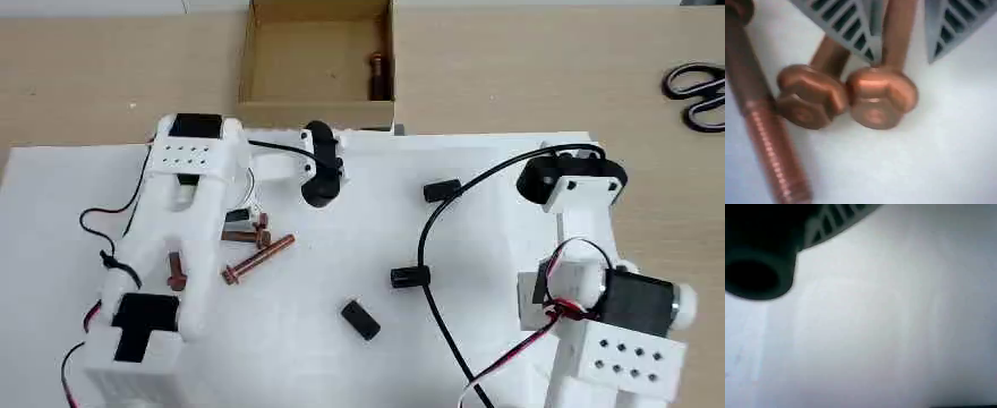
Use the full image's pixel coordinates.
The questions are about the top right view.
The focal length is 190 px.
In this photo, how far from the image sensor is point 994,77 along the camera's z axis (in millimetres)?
133

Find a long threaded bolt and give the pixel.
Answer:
(763,127)

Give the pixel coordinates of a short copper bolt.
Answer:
(879,100)
